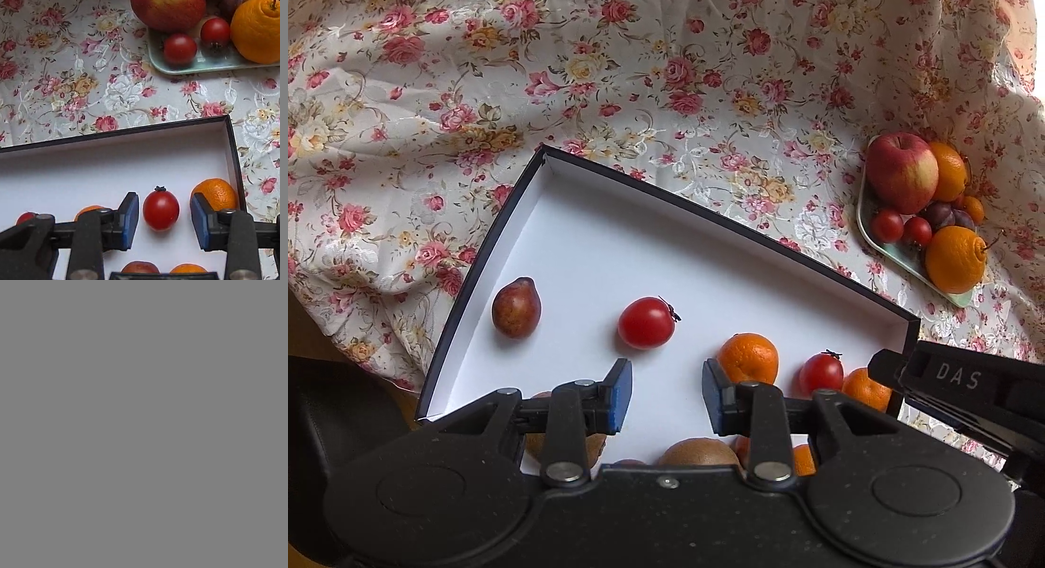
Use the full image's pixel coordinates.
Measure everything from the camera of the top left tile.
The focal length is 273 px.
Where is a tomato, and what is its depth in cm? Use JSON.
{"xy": [161, 210], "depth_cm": 21.2}
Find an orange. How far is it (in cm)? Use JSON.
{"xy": [214, 194], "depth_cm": 20.7}
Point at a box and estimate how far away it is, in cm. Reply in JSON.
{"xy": [49, 177], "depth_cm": 25.6}
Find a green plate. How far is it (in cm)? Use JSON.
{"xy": [231, 60], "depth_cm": 27.1}
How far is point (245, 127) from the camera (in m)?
0.254
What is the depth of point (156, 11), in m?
0.235
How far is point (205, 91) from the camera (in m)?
0.268
